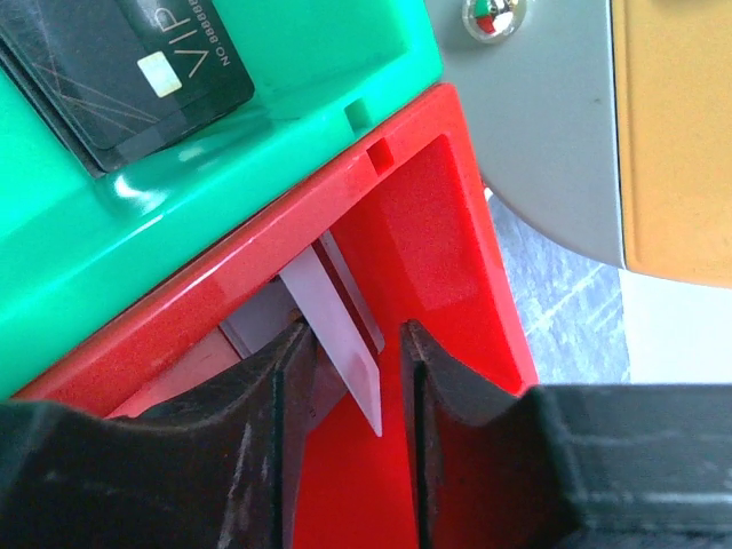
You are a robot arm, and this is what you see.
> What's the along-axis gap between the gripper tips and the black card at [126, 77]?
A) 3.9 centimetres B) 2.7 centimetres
A) 3.9 centimetres
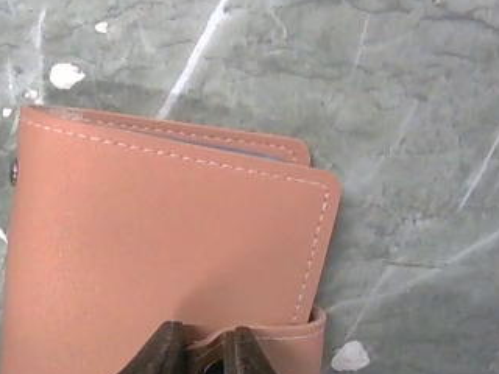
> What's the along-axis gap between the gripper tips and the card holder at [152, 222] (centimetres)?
1.8 centimetres
